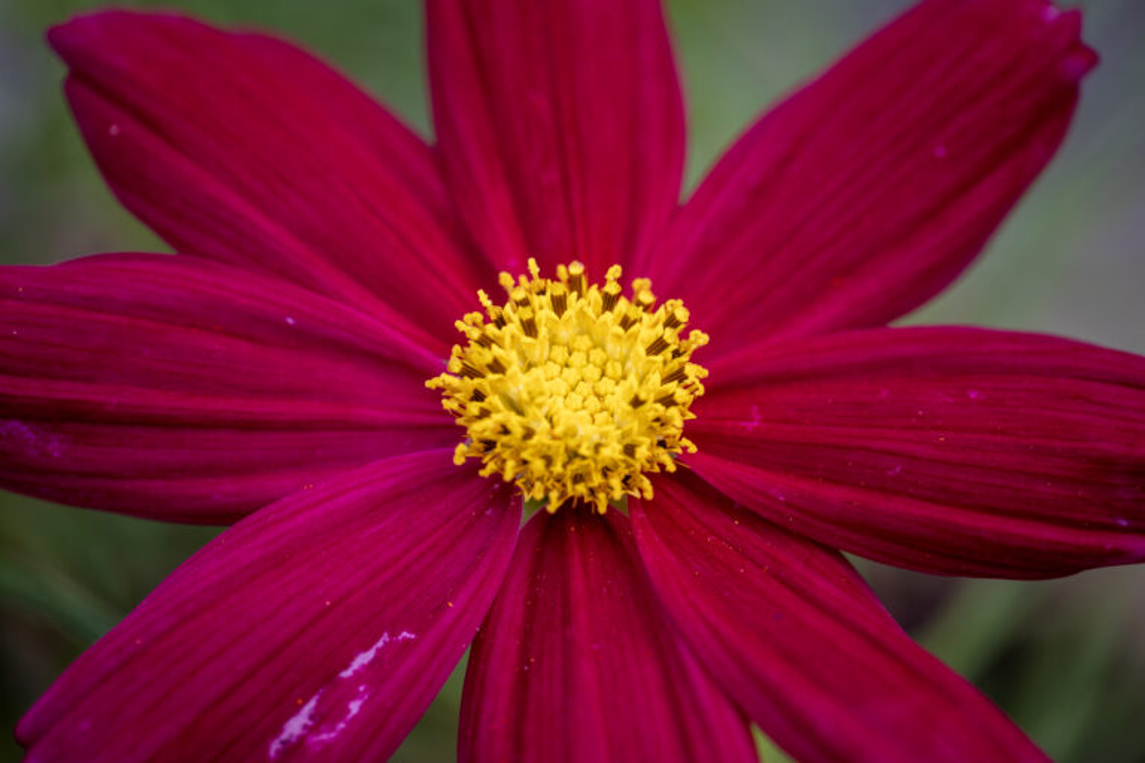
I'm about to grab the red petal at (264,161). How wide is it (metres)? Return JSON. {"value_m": 0.013}
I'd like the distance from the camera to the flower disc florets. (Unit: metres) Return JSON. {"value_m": 0.092}
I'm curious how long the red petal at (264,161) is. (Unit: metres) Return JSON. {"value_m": 0.029}
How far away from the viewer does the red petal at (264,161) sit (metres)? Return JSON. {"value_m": 0.095}
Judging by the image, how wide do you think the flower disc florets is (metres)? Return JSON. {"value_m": 0.016}
